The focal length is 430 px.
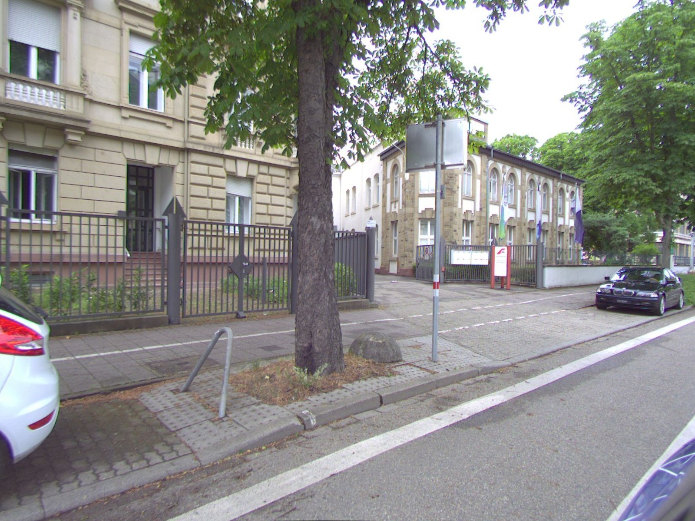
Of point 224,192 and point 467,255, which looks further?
point 467,255

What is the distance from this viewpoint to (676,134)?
16.4 meters

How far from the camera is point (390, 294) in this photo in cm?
1466

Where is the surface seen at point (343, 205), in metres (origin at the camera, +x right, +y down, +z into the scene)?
(-0.42, -4.96, 40.24)

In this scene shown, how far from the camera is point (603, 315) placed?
40.6 feet

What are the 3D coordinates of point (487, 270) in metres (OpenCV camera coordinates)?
(7.01, 0.48, 22.11)

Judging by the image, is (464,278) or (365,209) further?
(365,209)

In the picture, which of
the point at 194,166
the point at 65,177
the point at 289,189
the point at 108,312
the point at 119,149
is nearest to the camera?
the point at 108,312

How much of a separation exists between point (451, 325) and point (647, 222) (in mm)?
50848

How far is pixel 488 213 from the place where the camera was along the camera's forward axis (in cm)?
2753

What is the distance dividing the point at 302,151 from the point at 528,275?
1798 cm

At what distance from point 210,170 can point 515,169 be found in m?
22.6

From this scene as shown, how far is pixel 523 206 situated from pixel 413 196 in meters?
10.0

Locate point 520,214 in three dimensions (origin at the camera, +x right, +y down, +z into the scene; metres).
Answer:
(12.07, -3.11, 30.78)

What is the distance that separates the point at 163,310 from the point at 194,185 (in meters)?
7.19

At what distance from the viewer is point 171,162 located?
13.8 metres

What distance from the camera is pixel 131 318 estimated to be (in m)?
7.45

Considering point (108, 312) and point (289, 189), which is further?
point (289, 189)

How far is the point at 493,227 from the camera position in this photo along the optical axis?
29.0m

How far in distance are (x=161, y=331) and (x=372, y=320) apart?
4.39 meters

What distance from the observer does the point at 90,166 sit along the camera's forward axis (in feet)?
39.9

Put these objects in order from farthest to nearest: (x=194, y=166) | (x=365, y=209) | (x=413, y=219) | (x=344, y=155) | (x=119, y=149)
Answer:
(x=365, y=209) → (x=413, y=219) → (x=194, y=166) → (x=119, y=149) → (x=344, y=155)

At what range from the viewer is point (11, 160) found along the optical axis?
11140mm
